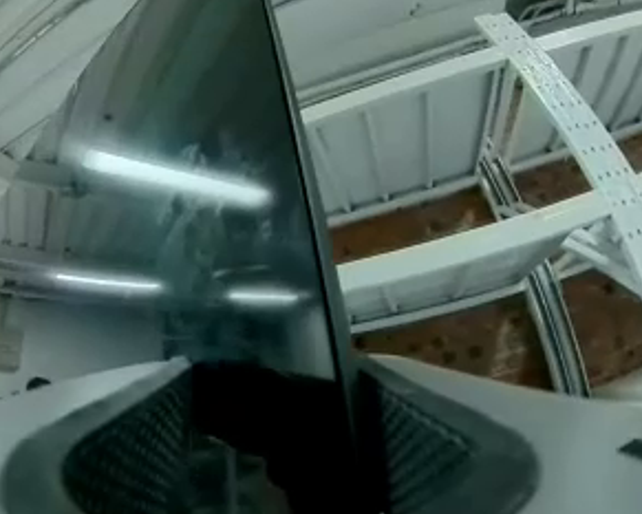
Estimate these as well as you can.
> From the viewpoint of this shot, is the spot at pixel <360, 49> under 80 centimetres away?
Nope
> How far off is the spot at pixel <541, 332> from the spot at pixel <488, 140>? A rough figure will do.
63 centimetres
> Under 60 centimetres from the camera, the spot at pixel <325, 16>?
Nope
> how far away is the spot at pixel <572, 168> from the spot at pixel <325, 16>
A rough figure will do.
118 centimetres
> From the camera, how far is the spot at pixel <572, 168>? A rough figure will do.
117 centimetres
> How far back from the lens is the spot at pixel <546, 360>? A rough figure will do.
103 centimetres
> Answer this for the image: the spot at pixel <488, 140> closer to the camera than the spot at pixel <369, 76>?
Yep
> Work out how far the spot at pixel <541, 332> is from the camera's viewpoint. A rough figure will do.
100 centimetres
